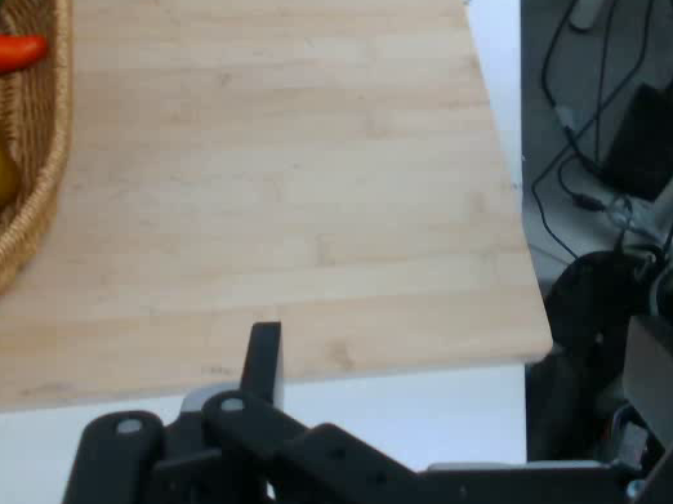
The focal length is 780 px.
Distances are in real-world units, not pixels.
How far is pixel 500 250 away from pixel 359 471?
42.8cm

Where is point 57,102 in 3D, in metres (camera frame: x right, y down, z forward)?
(-0.161, -0.086, 0.451)

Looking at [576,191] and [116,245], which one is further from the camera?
[576,191]

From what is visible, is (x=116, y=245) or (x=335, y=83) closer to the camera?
(x=116, y=245)

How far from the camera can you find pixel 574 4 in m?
1.843

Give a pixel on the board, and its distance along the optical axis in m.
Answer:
[273, 177], 0.531 m

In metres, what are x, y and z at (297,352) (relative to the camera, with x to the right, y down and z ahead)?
(-0.024, 0.061, 0.472)

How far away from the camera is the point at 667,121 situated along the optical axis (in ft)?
5.608

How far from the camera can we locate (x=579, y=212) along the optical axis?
160.5 cm

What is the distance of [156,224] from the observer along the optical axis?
0.505 m

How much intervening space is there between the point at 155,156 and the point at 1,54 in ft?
0.399

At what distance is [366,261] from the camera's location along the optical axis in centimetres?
50.8

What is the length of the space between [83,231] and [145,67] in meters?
0.141

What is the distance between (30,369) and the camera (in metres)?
0.451

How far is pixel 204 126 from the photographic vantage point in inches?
21.47

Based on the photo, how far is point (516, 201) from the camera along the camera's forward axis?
0.541 m

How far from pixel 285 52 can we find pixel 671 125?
135.7cm

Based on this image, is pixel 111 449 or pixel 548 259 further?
pixel 548 259
